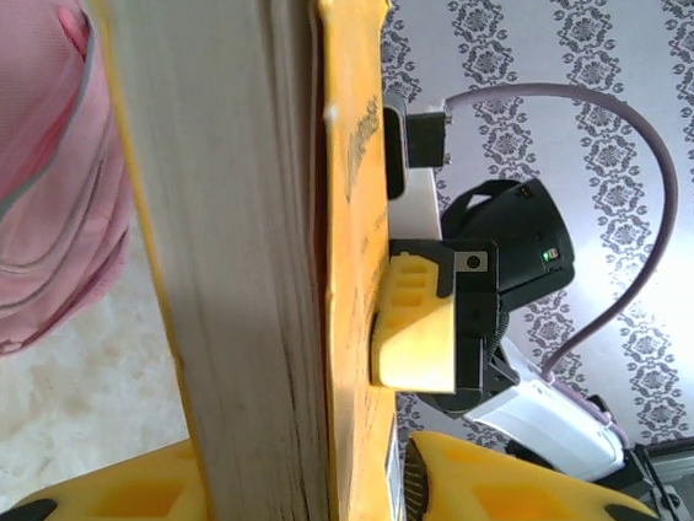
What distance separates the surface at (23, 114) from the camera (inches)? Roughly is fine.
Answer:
10 in
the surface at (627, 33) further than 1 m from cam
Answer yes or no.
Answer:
no
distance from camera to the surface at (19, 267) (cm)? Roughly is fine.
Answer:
25 cm
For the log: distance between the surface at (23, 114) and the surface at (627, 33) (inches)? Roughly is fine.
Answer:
29 in
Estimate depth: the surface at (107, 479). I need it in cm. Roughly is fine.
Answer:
7 cm
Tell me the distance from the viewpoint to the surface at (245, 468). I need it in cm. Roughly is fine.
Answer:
6 cm
